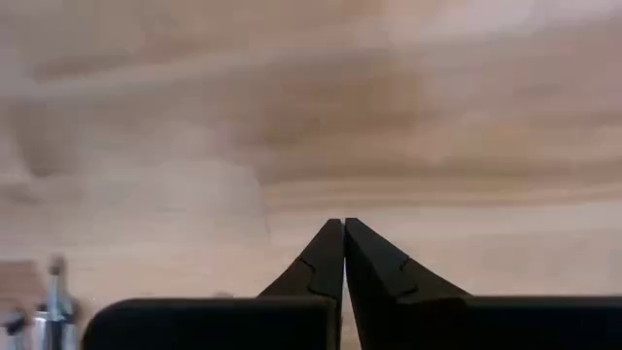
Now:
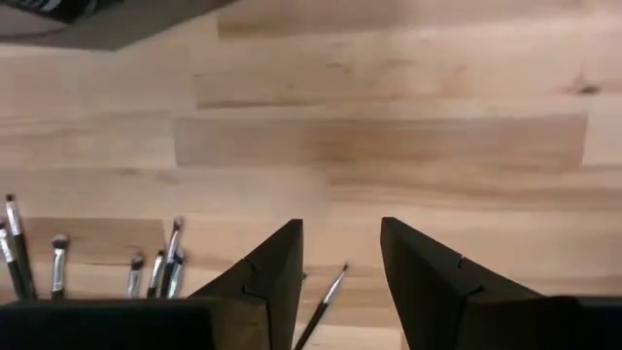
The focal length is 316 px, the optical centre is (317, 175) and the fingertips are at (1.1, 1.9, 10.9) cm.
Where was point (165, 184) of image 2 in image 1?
[21, 207]
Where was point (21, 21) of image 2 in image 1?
out of view
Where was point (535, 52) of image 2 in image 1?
out of view
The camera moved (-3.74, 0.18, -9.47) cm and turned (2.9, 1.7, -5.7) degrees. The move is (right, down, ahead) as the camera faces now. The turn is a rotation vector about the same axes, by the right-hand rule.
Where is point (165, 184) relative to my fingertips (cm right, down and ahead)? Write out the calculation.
Match in image 1: (21, 207)
Lens distortion: small
With the camera's turn undone = (21, 207) rotated by (-2.9, -1.7, 5.7) degrees = (-1, 193)
Parallax in x = -1 - 165 = -166 px
Pixels from centre = -1 - 317 = -318 px
Depth = (focal length * move right - pixels from centre * move ahead) / parallax = (316 * (-3.74) - (-318) * (-9.47)) / (-166) = (-1181.84 - 3011.46) / (-166) = -4193.3 / (-166) = 25.3 cm
Right of the camera = (x - centre x) * depth / focal length = (165 - 317) * 25.3 / 316 = -12.2 cm
Down from the camera = (y - centre y) * depth / focal length = (184 - 175) * 25.3 / 316 = 0.7 cm
From the fingertips = (right, down, depth) - fingertips = (-12.2, 0.7, 25.3) - (1.1, 1.9, 10.9) = (-13.3, -1.2, 14.4) cm
If I closed now, would that point be between the fingertips? no
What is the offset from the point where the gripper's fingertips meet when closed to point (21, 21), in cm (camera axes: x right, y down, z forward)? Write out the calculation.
Match in image 1: out of view, so can't triangulate
Depth by eye ≈ 17.8 cm
Right of the camera ≈ -16.9 cm
Down from the camera ≈ -8.7 cm
From the fingertips = (right, down, depth) - fingertips = (-16.9, -8.7, 17.8) - (1.1, 1.9, 10.9) = (-18.0, -10.6, 6.9) cm
If I closed now, would that point be between the fingertips? no
